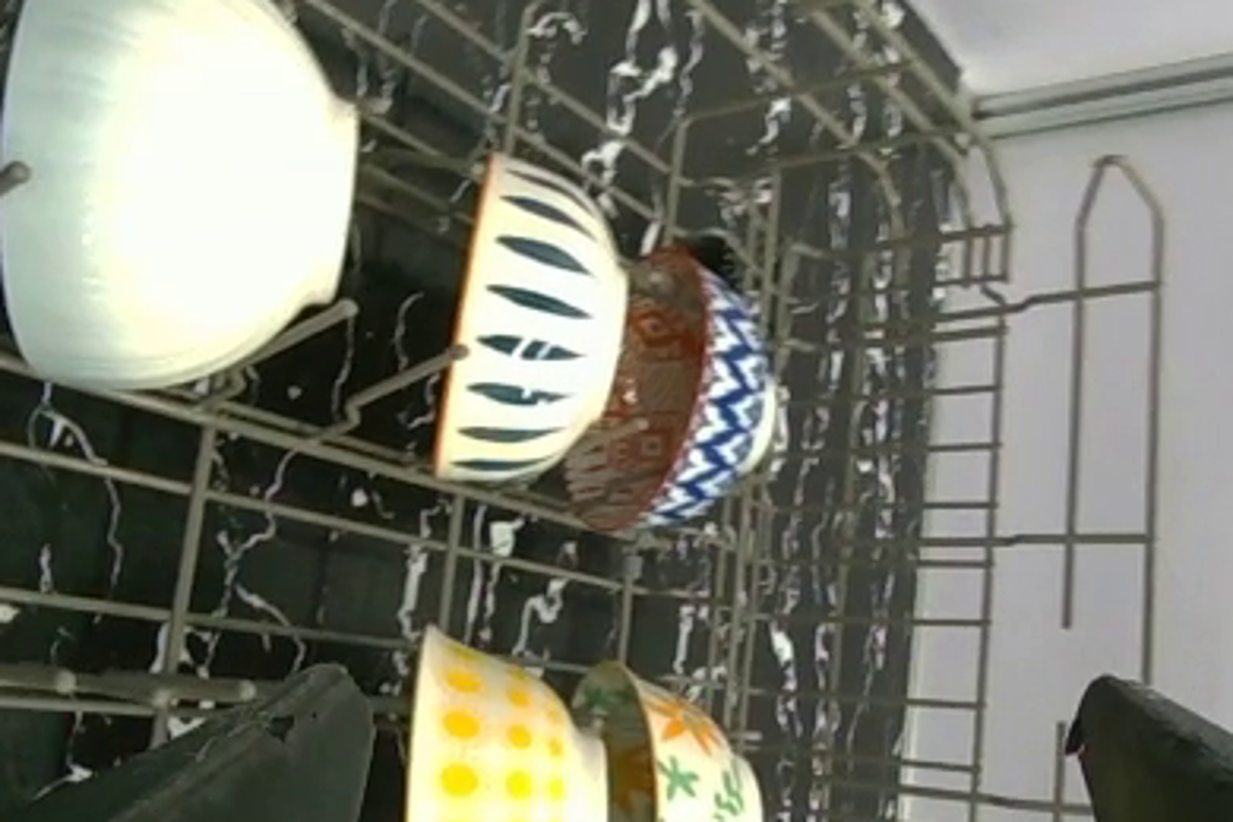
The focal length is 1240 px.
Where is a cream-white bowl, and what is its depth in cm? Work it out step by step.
Location: (181, 131)
Opposite edges: (0, 148), (354, 160)
Size in pixels = √((354 - 0)² + (160 - 148)²) = 354 px
Physical size ≈ 8.6 cm
Depth = focal length × physical size / size in pixels = 1240 × 8.6 / 354 = 30.1 cm
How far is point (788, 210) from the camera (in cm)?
74.2
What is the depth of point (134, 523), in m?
0.401
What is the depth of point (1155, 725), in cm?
12.4
